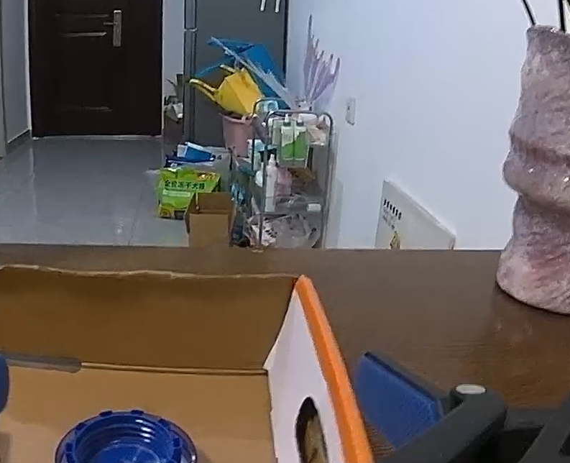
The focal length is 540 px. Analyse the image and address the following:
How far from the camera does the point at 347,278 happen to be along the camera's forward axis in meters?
0.482

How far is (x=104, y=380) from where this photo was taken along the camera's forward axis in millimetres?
305

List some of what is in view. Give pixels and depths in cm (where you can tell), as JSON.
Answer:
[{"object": "dark door", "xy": [95, 19], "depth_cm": 409.3}, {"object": "dark wooden tabletop", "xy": [541, 379], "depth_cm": 35.1}, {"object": "grey tiled floor", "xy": [82, 184], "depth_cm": 329.3}, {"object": "wire rack", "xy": [287, 171]}]

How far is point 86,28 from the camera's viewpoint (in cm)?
410.7

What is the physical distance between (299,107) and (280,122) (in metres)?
0.371

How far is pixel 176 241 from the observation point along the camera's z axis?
2.499m

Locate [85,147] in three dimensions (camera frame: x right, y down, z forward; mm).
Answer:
(-1626, -696, 4146)

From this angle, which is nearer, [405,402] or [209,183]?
[405,402]

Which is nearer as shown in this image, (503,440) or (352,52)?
(503,440)

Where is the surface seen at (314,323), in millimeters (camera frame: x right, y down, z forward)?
(15, 46, 266)

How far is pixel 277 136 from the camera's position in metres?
1.896

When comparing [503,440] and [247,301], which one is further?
[247,301]

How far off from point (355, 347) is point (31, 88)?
15.108 feet

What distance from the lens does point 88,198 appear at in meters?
3.065

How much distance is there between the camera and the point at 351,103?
1.783 meters

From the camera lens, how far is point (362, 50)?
1.667m

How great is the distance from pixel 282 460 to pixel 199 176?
2478mm

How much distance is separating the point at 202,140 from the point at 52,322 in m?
2.786
